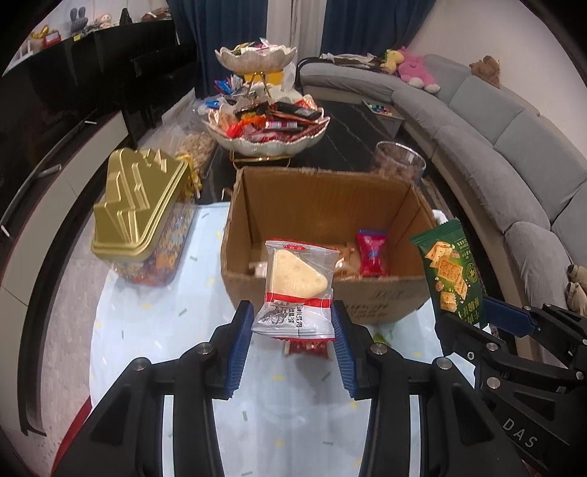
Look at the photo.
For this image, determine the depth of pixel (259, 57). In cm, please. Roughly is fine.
Pixel (259, 57) sits about 34 centimetres away.
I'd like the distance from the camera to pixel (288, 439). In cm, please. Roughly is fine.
Depth: 21 centimetres.
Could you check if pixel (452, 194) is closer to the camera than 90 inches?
yes
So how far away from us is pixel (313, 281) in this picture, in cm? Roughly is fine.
Pixel (313, 281) sits about 12 centimetres away.
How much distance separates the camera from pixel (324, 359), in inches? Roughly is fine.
That's 11 inches.
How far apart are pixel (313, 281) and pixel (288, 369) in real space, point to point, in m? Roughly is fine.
Estimated: 0.20 metres.
